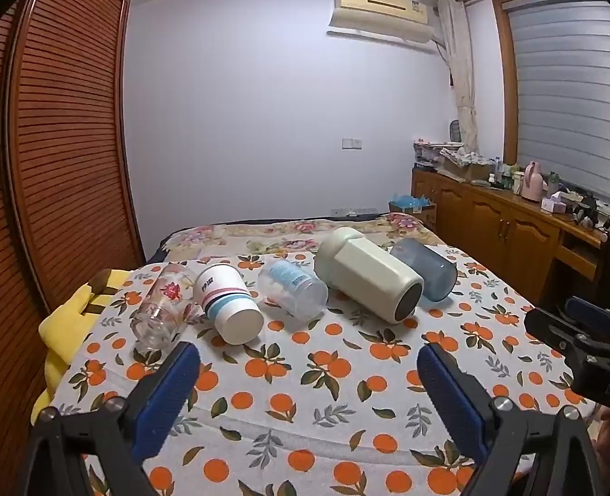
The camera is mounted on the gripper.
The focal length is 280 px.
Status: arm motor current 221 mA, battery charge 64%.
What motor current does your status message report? 221 mA
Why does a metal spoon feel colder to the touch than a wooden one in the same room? Metal conducts heat away from your skin faster than wood does.
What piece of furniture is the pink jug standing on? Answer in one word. Cabinet
The large cream cup at x=369, y=274 — depth, in metres? 0.323m.
How far back from the lens is the orange-print cloth at x=312, y=419, in metres? 0.206m.
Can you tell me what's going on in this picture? A row of containers lies on a bed covered with a fruit-patterned cloth in a bedroom, with dark gripper fingers in the foreground.
what's the real distance the floral bed at x=303, y=231 to the large cream cup at x=369, y=274
Report lengths in metres. 1.112m.
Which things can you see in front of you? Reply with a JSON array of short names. ["clear containers", "white container with coloured stripes", "cream container with dark end", "orange-print cloth", "yellow plush or cloth item", "wooden cabinets", "pink jug", "air conditioner", "curtain", "window blind", "wall switches"]
